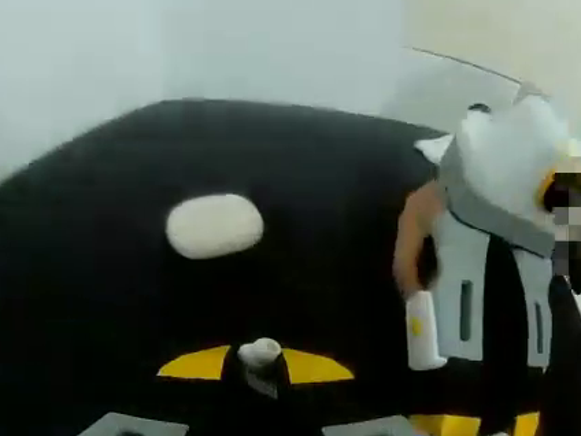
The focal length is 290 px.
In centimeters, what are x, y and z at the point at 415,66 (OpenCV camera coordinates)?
(23.8, -27.3, 44.5)

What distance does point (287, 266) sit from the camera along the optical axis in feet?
0.592

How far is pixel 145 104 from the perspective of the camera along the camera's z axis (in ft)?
1.757

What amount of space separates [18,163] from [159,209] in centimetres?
31.4

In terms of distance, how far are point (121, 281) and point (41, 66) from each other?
0.402m

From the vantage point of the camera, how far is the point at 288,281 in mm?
170

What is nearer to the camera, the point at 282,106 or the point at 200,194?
the point at 200,194

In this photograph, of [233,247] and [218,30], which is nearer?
[233,247]

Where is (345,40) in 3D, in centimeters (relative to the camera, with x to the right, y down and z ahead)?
(11.0, -32.1, 45.2)

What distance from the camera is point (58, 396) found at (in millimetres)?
86

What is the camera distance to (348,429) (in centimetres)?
5.6

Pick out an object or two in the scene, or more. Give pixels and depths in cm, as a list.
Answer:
- small white earphone [261,355]: 11.0 cm
- black bench [15,289]: 12.9 cm
- closed white case [215,225]: 17.4 cm

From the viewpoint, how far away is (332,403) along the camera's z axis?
69mm

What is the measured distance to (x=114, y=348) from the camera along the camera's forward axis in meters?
0.118

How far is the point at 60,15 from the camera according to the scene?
10.30 inches

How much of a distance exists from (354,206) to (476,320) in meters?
0.161

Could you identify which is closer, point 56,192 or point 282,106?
point 56,192

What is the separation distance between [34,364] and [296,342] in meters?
0.147
